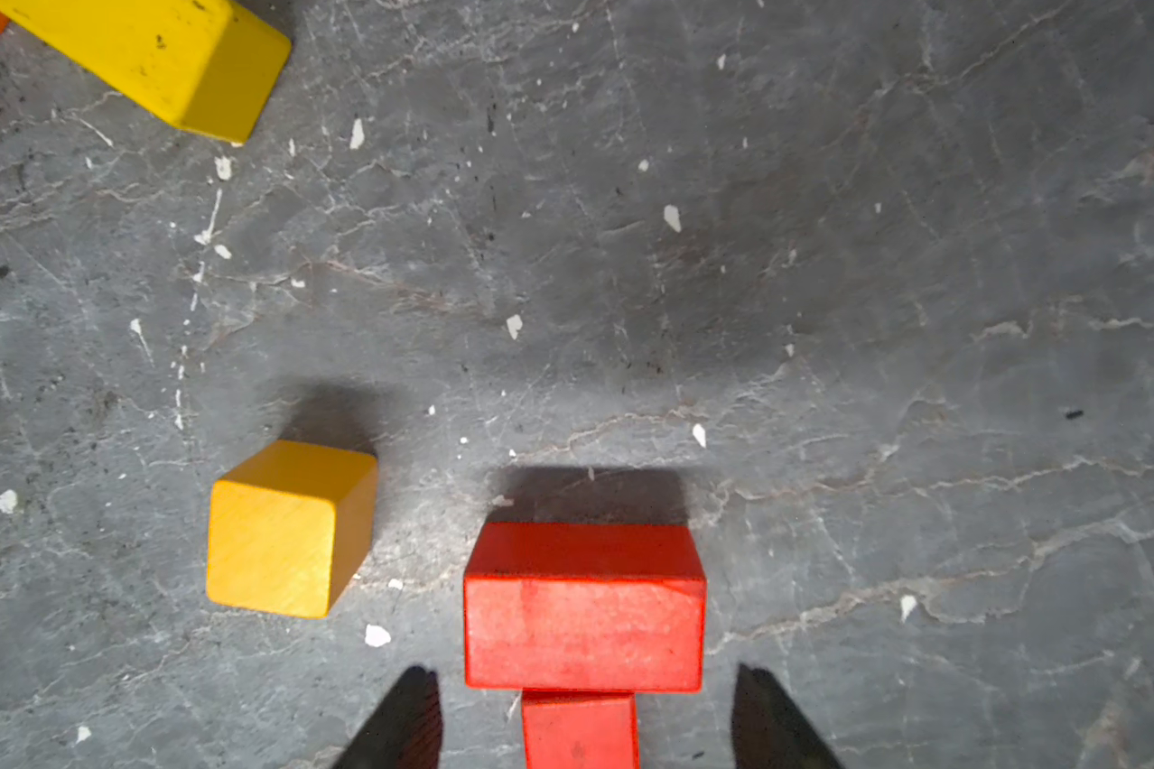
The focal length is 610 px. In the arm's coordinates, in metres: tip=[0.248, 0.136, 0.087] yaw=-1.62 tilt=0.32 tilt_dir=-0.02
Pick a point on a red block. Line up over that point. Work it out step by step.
Red block: at (581, 597)
Spot straight below the gripper: (608, 495)
Offset right in the image ≈ -0.006 m
Offset up in the image ≈ -0.013 m
Image right, in the arm's axes = (cos(yaw), sin(yaw)) = (cos(-1.62), sin(-1.62)) = (-0.049, -0.999)
Image up, in the arm's axes = (-sin(yaw), cos(yaw)) = (0.999, -0.049)
Move = offset right · image right + offset up · image up = -0.006 · (-0.049, -0.999) + (-0.013) · (0.999, -0.049) = (-0.013, 0.007) m
Target = tip + move = (0.248, 0.136) + (-0.013, 0.007) = (0.235, 0.143) m
Length of the move = √((-0.013)² + 0.007²) = 0.015 m
Lined up before moving (within 0.02 m)? 0.015 < 0.02, so yes
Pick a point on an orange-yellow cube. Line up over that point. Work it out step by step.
Orange-yellow cube: at (293, 507)
Spot straight below the gripper: (608, 495)
Offset right in the image ≈ -0.075 m
Offset up in the image ≈ 0.009 m
Image right, in the arm's axes = (cos(yaw), sin(yaw)) = (cos(-1.62), sin(-1.62)) = (-0.049, -0.999)
Image up, in the arm's axes = (-sin(yaw), cos(yaw)) = (0.999, -0.049)
Move = offset right · image right + offset up · image up = -0.075 · (-0.049, -0.999) + 0.009 · (0.999, -0.049) = (0.013, 0.074) m
Target = tip + move = (0.248, 0.136) + (0.013, 0.074) = (0.261, 0.210) m
Length of the move = √(0.013² + 0.074²) = 0.075 m
Lined up before moving (within 0.02 m)? 0.075 ≥ 0.02, so no
